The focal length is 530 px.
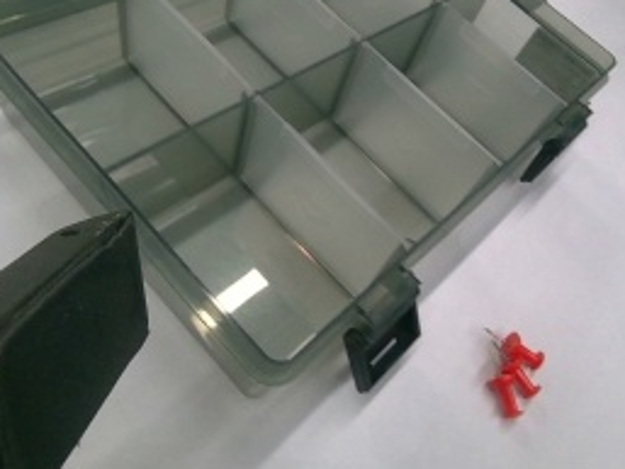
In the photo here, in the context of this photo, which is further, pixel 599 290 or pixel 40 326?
pixel 599 290

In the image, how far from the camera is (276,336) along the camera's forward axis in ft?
0.534

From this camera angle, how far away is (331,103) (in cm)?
19.9

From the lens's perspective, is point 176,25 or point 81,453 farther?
point 176,25

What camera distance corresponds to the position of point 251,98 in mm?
152

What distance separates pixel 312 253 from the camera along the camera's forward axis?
6.95 inches

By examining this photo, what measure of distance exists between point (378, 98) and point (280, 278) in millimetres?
71

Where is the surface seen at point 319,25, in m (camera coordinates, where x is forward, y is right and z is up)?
(0.185, 0.003, 0.074)

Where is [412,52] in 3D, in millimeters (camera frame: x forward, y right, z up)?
(215, 42, 76)

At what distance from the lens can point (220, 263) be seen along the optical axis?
0.558 ft

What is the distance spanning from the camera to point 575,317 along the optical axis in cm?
19.5

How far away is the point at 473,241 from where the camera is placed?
0.200m

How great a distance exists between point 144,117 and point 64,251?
125mm

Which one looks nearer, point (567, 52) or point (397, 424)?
point (397, 424)

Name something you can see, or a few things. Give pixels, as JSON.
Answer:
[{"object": "black latch", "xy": [383, 343]}]

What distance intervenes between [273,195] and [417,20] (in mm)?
88

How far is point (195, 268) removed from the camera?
167 mm

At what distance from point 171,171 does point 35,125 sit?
35 millimetres
